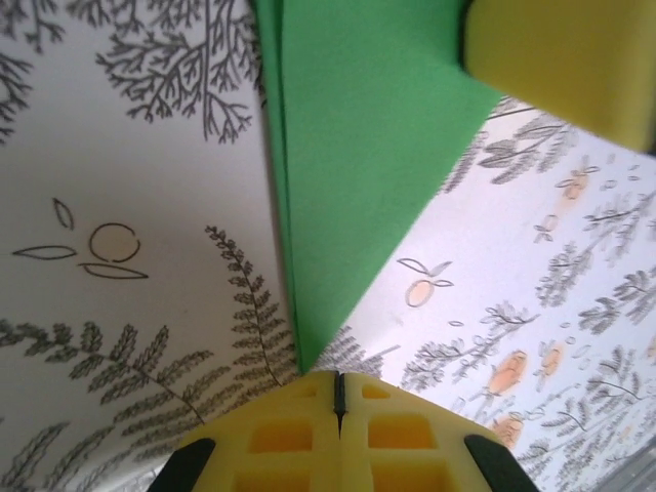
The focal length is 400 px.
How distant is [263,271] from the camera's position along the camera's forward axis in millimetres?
82

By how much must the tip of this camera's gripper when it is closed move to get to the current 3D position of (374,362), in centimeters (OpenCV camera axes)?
(1.0, -0.3, 1.5)

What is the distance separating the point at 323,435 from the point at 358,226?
4.2 centimetres

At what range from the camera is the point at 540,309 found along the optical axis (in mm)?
141

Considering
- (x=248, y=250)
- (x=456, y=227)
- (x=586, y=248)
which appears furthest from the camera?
(x=586, y=248)

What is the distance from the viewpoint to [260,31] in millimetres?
66

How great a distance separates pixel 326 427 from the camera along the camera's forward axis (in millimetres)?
67

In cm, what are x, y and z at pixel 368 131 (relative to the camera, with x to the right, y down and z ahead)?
(0.7, -2.3, 8.0)

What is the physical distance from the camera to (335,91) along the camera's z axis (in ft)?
0.243

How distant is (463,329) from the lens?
123 mm

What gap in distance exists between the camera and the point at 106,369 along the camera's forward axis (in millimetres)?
73

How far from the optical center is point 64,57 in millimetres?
55

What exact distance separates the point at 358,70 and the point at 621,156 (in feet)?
0.354

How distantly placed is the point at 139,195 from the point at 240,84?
2.5 cm

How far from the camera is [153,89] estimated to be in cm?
6.1

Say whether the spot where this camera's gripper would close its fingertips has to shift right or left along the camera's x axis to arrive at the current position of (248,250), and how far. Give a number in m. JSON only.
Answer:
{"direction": "left", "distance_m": 0.018}

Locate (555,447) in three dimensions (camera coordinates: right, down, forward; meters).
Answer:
(0.109, 0.098, 0.193)

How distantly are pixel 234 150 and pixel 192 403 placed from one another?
5.4cm

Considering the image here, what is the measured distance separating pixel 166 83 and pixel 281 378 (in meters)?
0.067

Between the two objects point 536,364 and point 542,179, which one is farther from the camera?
point 536,364

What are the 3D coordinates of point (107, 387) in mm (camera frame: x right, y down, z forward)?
(-42, 27, 75)

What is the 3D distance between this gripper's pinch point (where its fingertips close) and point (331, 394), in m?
0.016

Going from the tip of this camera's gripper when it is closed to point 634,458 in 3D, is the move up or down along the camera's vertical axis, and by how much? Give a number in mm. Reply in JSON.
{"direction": "down", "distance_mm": 110}

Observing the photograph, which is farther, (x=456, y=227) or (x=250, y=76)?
(x=456, y=227)

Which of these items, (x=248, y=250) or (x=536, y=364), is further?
(x=536, y=364)

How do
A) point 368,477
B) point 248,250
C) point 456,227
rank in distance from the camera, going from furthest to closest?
1. point 456,227
2. point 248,250
3. point 368,477

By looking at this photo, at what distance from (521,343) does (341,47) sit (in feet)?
0.394
